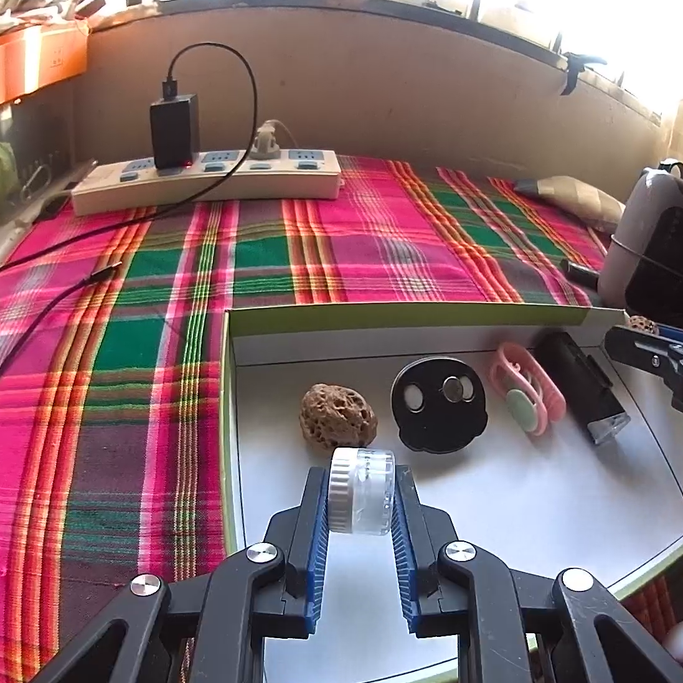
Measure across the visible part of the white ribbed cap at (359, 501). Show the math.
Physical size ≈ 2.6 cm
Endpoints: (358, 533), (363, 448)
Size in pixels = sqrt((363 - 358)^2 + (533 - 448)^2) = 85 px
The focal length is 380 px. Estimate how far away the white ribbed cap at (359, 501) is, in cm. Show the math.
Distance from the camera = focal length * physical size / size in pixels = 380 * 2.6 / 85 = 11.6 cm
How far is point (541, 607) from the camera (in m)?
0.061
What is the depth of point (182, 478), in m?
0.141
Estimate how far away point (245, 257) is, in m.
0.239
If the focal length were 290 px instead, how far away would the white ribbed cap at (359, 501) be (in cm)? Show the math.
Distance from the camera = focal length * physical size / size in pixels = 290 * 2.6 / 85 = 8.9 cm
